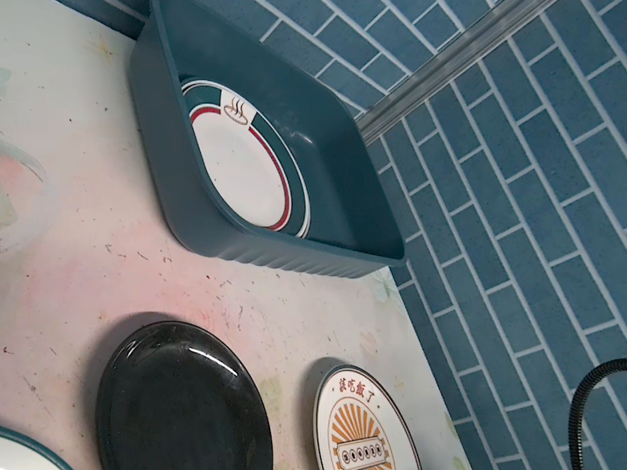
Query: How far away does the surface at (148, 240) sit from the point where this was shot in metres? Round it.
Result: roughly 0.36m
Query: How far away does the surface at (377, 10) sit from the point where this was shot in metres? Round it.
Result: roughly 0.66m
Query: How far away does the surface at (619, 143) sit from the point where this was shot in metres? Round it.
Result: roughly 0.69m
Query: How far away does the surface at (130, 238) sit from the point where this was shot in metres? Round it.
Result: roughly 0.34m
Query: How far away does the surface at (405, 223) sit from the point where this was shot in metres? Round it.
Result: roughly 0.83m
Query: How far away does the surface at (499, 84) sit from the point where this was shot in metres? Round it.
Result: roughly 0.78m
